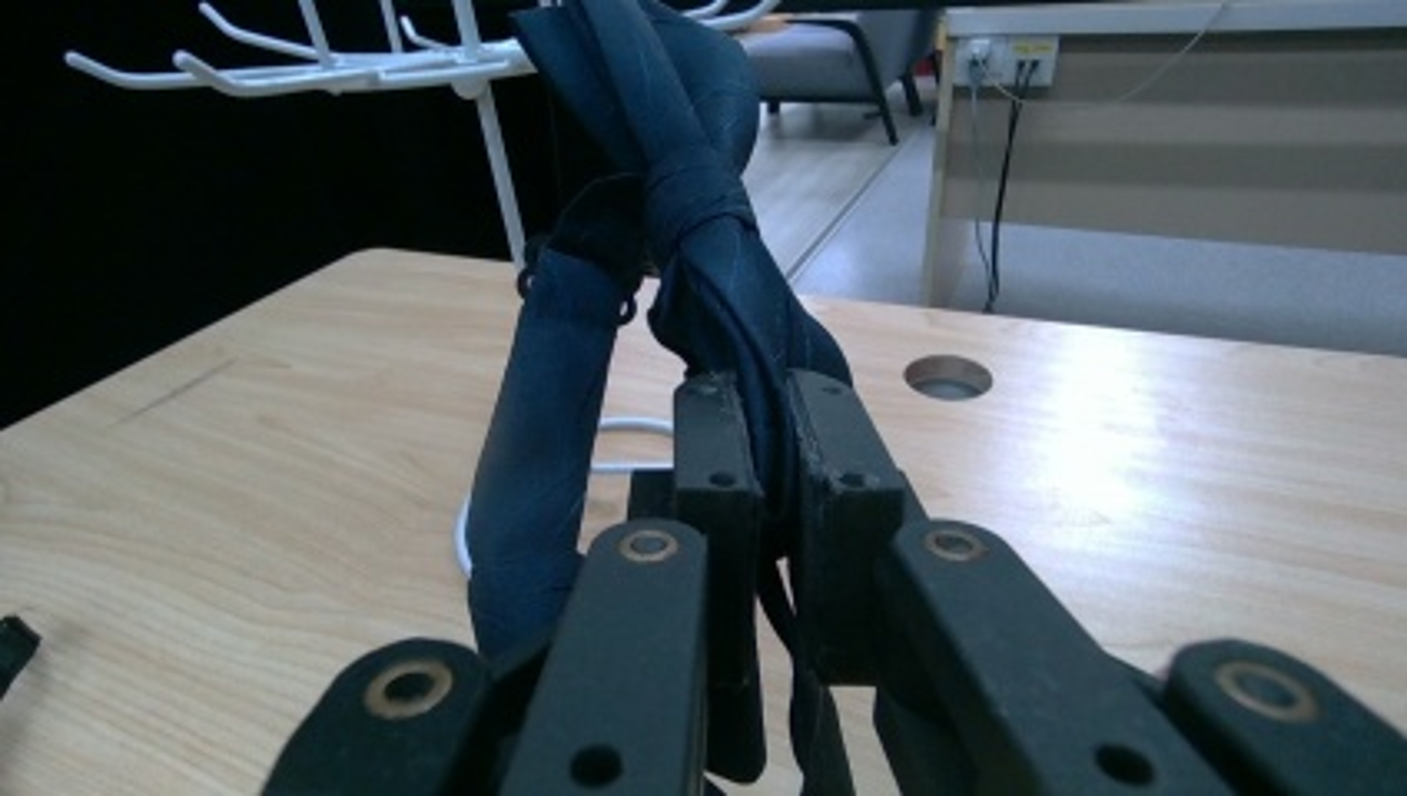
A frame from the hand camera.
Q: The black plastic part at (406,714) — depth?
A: approximately 6.7 centimetres
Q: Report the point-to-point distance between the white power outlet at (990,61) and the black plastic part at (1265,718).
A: approximately 141.5 centimetres
